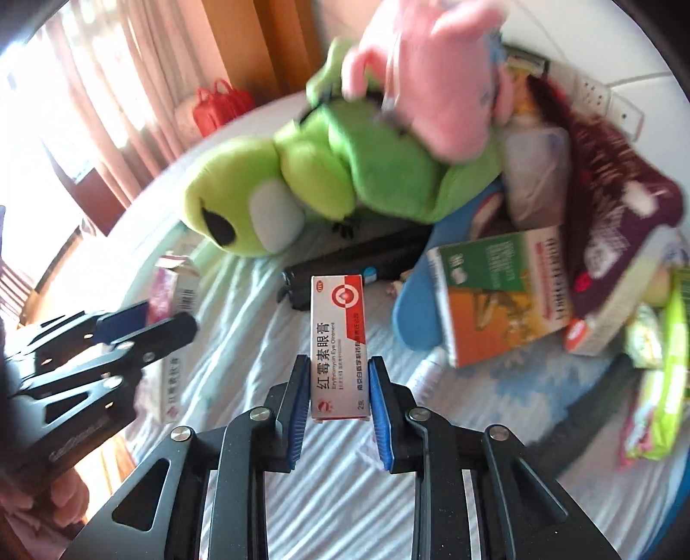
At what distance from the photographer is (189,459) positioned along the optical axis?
0.055 m

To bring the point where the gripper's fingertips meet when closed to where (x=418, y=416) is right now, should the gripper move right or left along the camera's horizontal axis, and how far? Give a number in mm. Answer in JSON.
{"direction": "right", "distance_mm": 23}

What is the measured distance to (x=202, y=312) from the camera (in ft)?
0.804

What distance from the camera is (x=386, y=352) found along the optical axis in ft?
0.647

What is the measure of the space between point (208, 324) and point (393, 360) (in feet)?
0.575

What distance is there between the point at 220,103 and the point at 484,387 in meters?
0.879

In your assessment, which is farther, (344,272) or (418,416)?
(344,272)

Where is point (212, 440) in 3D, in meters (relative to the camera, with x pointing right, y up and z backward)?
(-0.040, -0.046, -0.067)

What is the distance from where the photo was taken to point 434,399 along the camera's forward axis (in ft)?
0.560

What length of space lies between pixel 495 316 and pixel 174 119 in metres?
1.438

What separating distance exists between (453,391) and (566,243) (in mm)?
155

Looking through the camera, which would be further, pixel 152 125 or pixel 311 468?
pixel 152 125

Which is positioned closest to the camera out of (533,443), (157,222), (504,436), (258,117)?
(504,436)

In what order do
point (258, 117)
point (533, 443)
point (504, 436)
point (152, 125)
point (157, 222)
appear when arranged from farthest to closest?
point (152, 125) > point (258, 117) > point (157, 222) > point (533, 443) > point (504, 436)

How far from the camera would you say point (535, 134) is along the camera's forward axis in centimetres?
12.8

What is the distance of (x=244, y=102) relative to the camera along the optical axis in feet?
1.936

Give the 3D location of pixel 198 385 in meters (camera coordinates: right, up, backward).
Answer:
(-0.127, -0.081, -0.203)

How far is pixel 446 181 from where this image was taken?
15.2cm

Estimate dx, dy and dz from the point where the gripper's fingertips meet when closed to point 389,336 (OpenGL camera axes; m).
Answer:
(0.037, 0.004, -0.074)

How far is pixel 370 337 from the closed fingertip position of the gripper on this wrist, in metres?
0.080

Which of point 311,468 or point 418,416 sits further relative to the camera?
point 311,468

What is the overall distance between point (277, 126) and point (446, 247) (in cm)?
49.8

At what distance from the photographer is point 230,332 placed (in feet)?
0.745

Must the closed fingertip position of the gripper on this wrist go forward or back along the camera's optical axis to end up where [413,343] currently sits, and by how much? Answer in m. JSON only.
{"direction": "forward", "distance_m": 0.053}

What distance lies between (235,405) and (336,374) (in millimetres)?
124

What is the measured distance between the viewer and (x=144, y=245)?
1.012ft

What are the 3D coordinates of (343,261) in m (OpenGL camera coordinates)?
(0.003, 0.028, -0.221)
